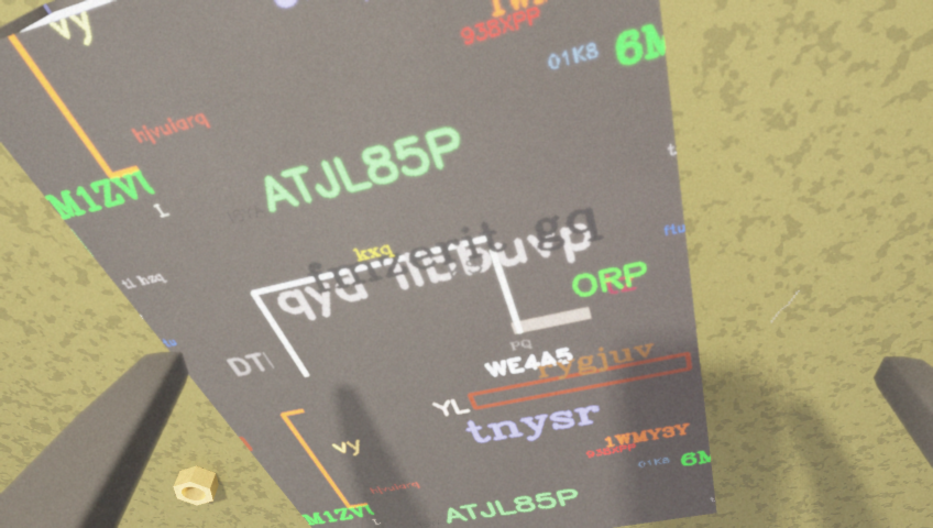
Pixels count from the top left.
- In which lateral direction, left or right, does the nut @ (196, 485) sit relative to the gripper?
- I'd say left.
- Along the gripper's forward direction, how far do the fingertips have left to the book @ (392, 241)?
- Close to 4.0 cm.
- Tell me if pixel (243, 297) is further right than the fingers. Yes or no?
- no
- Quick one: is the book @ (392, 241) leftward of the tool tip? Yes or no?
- yes
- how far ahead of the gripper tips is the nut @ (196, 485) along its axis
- Around 7.4 cm forward.
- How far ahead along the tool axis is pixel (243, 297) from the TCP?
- Pixel (243, 297) is 4.1 cm ahead.
